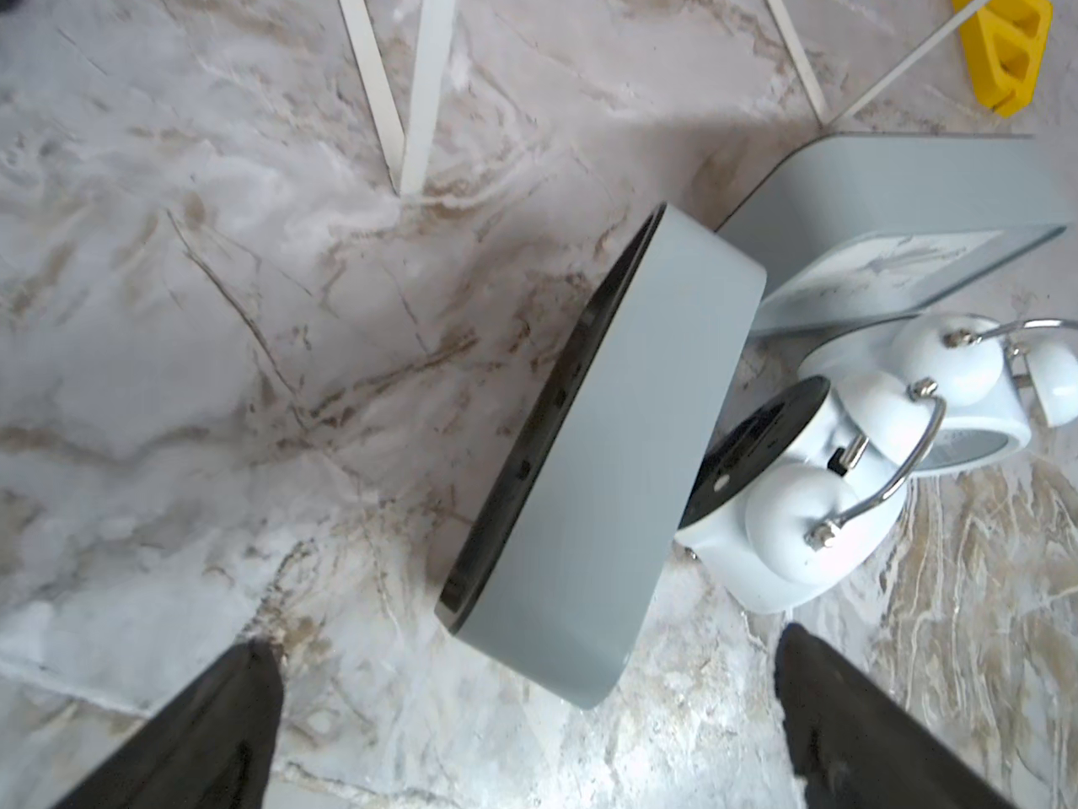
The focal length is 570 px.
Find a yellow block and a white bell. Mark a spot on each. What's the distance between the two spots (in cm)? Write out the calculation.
Yellow block: at (1007, 29), depth ~ 43.4 cm
White bell: at (968, 366), depth ~ 21.1 cm
Offset in the image plane ~ 31.0 cm
Depth offset = 43.4 - 21.1 = 22.3 cm
Straight-line distance = sqrt(offset in the image plane**2 + depth offset**2) = sqrt(31.0**2 + 22.3**2) = 38.2 cm
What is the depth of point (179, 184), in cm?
23.9
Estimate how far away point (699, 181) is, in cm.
32.4
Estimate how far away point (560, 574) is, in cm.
14.5
